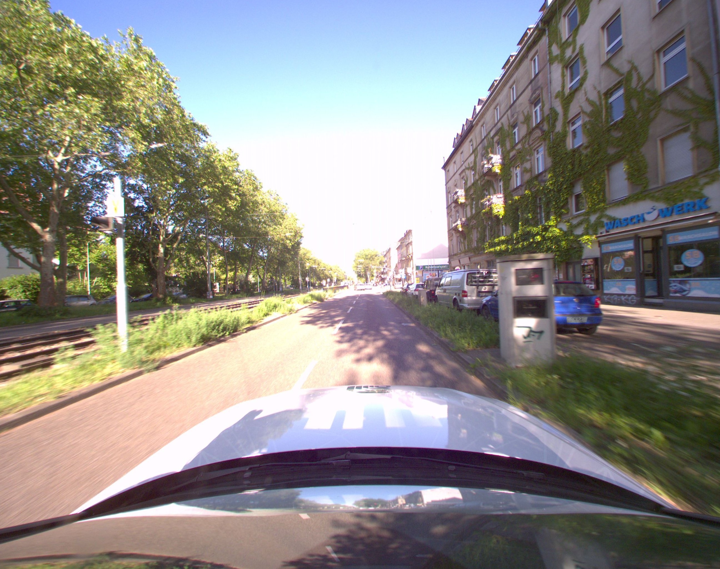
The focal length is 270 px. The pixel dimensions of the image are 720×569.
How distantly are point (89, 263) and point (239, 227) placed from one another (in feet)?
95.8

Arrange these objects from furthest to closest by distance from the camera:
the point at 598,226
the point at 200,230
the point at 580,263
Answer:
1. the point at 200,230
2. the point at 580,263
3. the point at 598,226

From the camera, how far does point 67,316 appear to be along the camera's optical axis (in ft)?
57.6

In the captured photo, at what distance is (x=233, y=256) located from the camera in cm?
4581

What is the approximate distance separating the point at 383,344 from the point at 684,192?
43.2ft

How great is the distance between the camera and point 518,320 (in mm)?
4298

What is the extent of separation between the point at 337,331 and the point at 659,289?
1448cm

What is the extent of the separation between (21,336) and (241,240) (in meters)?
20.8

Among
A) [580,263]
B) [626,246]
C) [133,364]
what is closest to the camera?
[133,364]

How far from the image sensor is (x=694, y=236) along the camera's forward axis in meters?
10.1

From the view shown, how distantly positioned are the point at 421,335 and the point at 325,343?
2.94 m

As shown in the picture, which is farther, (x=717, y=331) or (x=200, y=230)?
(x=200, y=230)

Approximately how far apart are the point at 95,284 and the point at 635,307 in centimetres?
6001

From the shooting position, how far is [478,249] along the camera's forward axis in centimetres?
2867

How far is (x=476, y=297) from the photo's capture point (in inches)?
415

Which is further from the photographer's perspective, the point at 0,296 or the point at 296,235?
the point at 296,235

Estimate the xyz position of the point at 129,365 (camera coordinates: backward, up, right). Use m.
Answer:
(-4.61, -1.39, -4.02)

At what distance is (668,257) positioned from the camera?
13.4 meters

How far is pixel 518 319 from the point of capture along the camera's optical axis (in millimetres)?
4301

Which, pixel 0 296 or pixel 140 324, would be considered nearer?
pixel 140 324

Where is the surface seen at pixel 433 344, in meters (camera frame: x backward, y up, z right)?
(-6.74, -1.53, 1.72)

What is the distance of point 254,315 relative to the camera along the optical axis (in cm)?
1166

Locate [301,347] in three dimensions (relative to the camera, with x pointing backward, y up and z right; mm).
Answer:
(-6570, -1548, -1549)
